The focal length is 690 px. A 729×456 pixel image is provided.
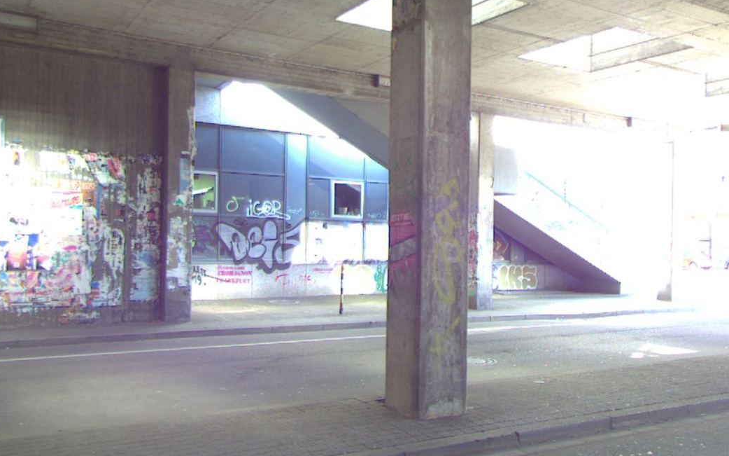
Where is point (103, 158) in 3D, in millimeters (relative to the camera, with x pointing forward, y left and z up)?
(12165, 4525, 1148)

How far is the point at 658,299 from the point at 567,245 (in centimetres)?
293

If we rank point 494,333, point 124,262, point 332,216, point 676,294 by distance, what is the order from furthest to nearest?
point 676,294 > point 332,216 > point 124,262 > point 494,333

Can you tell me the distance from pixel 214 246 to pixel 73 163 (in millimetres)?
5114

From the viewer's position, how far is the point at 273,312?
44.7ft

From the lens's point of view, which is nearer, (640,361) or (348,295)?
(640,361)

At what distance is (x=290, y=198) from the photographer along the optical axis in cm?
1767

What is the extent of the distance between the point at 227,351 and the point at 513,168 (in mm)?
10286

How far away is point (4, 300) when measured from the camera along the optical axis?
11.4 m

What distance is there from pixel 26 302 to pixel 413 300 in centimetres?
863

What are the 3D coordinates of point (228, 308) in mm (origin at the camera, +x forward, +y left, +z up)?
(14203, 2778, -1588)

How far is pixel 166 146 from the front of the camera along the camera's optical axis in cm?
1252

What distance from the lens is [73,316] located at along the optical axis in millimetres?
11909

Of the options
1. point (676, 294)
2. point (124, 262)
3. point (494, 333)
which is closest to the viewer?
point (494, 333)

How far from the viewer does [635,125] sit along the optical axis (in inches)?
740

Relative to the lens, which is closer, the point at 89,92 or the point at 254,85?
the point at 89,92

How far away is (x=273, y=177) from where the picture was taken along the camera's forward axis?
17.4 m

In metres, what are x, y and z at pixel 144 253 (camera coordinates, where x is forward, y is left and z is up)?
(12.52, 3.94, -0.44)

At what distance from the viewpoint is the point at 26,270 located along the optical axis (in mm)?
11560

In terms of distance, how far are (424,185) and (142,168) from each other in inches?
331

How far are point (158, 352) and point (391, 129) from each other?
5.20 metres

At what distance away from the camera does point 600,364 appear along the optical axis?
7.52 meters
